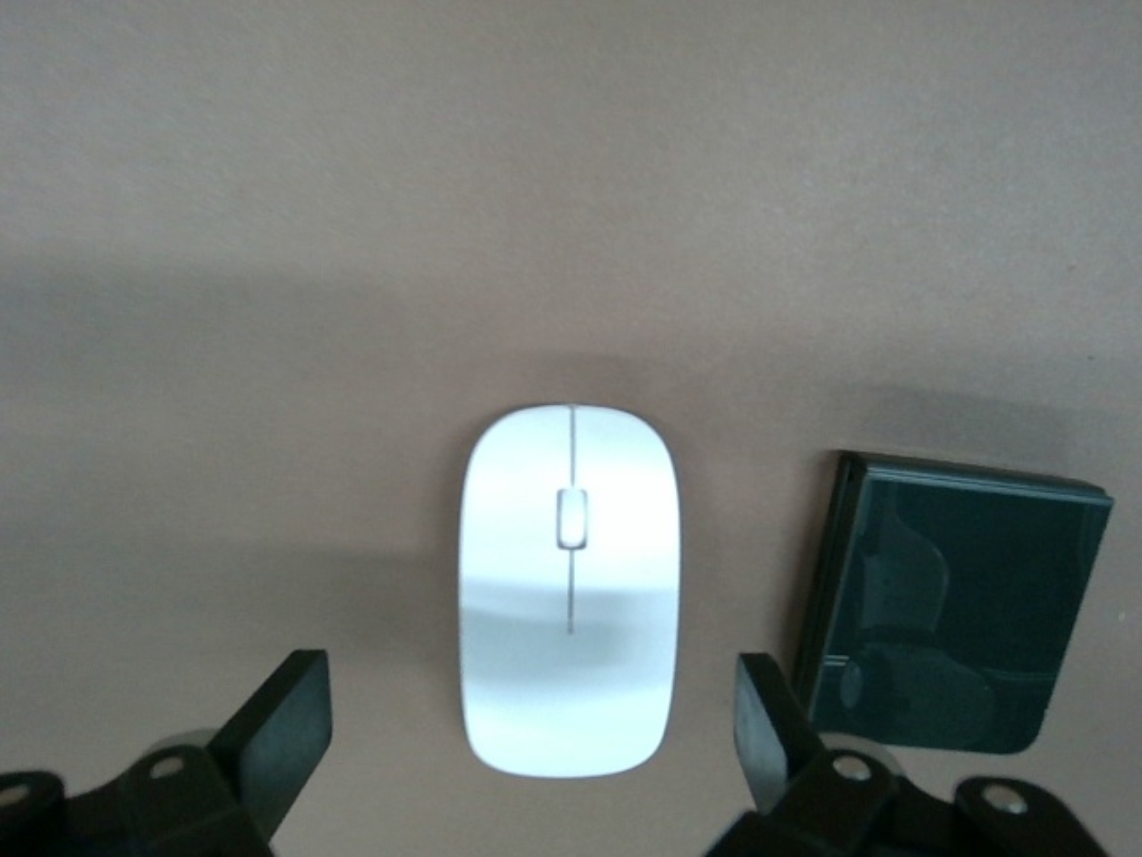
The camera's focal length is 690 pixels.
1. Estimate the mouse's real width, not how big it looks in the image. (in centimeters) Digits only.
5.6
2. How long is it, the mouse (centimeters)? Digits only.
10.6
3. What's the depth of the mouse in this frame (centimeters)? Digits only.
17.2
